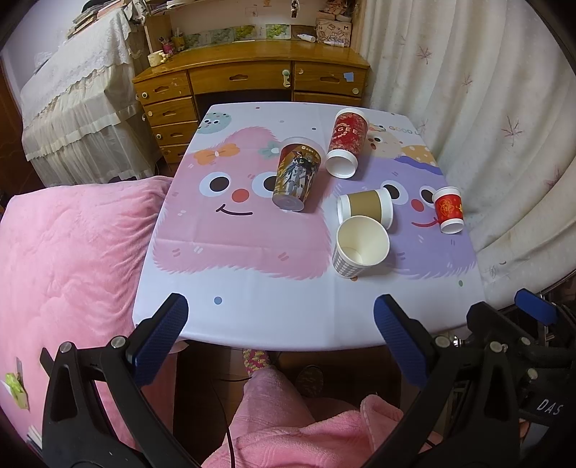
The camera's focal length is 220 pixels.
Which direction should the small red cup at (448, 209) be nudged, left or right, to bring it sideways toward the robot-print cup at (297, 176) in the picture?
(A) left (B) right
(A) left
Which way would a fan aimed from the small red cup at (448, 209) at the checked cup at (360, 248) push the air, left or right as seen by the camera?
(A) left (B) right
(A) left
